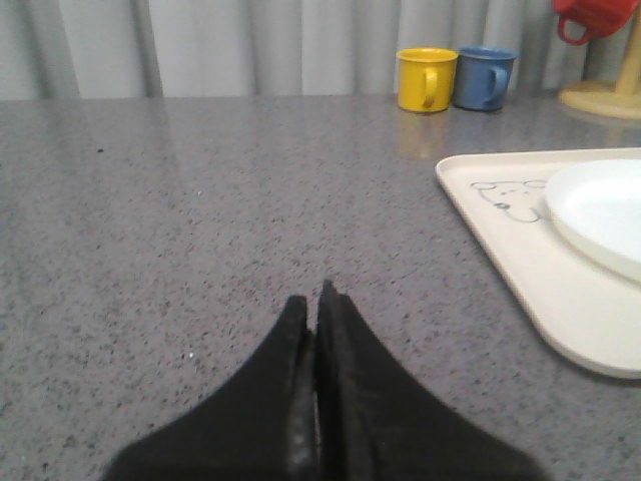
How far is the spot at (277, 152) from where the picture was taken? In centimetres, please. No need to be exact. roughly 52 cm
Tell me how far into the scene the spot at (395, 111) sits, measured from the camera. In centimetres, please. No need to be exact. roughly 65 cm
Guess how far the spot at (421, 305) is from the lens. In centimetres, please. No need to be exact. roughly 29 cm
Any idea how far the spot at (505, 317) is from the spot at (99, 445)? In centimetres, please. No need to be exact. roughly 22 cm
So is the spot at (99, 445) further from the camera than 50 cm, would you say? nope
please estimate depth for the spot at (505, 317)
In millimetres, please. roughly 285 mm
